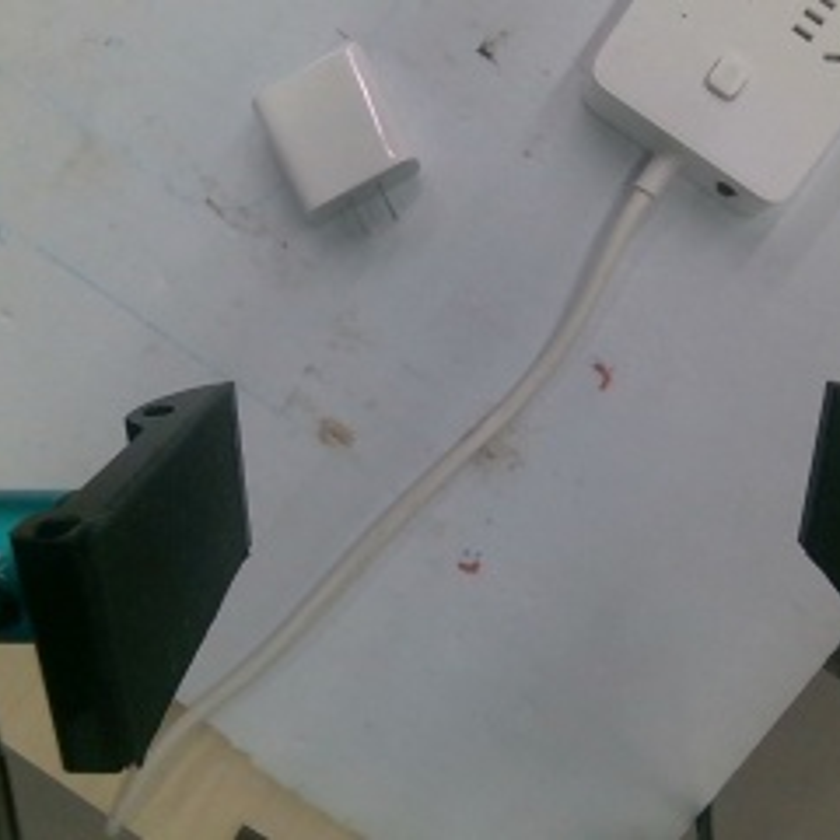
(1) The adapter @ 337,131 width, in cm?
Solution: 4.4 centimeters.
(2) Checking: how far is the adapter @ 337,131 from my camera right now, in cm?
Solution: 27.8 centimeters.
